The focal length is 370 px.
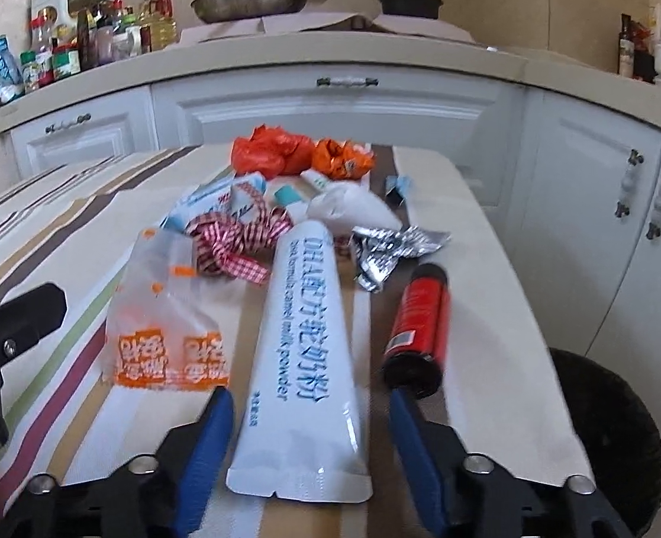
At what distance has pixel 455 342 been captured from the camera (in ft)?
0.51

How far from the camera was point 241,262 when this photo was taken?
0.18 meters

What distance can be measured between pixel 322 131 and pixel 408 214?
49.8 centimetres

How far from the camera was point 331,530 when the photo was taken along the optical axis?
87 mm

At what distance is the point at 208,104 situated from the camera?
648 mm

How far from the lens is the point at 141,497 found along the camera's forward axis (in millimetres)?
59

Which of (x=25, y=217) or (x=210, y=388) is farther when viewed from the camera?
(x=25, y=217)

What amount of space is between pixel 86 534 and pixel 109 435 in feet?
0.21

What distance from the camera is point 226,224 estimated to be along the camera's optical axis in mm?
196

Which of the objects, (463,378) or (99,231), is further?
(99,231)

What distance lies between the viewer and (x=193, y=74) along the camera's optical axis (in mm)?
605

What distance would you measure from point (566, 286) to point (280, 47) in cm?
72.6

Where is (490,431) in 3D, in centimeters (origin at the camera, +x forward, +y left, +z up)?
(11.5, -6.0, -5.8)

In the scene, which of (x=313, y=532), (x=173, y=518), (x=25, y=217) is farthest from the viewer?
(x=25, y=217)

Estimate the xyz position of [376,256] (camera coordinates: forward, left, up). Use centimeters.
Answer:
(19.2, -2.4, 0.7)

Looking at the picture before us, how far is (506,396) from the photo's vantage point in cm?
12.8

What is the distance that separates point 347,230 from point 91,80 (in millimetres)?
701

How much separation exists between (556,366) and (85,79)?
3.090ft

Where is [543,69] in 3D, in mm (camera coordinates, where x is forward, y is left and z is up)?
(578, -440, 421)

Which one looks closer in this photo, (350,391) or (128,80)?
(350,391)

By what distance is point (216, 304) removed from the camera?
7.08 inches

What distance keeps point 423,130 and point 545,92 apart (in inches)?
11.64

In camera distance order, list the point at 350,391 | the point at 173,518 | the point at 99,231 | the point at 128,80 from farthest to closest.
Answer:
the point at 128,80, the point at 99,231, the point at 350,391, the point at 173,518
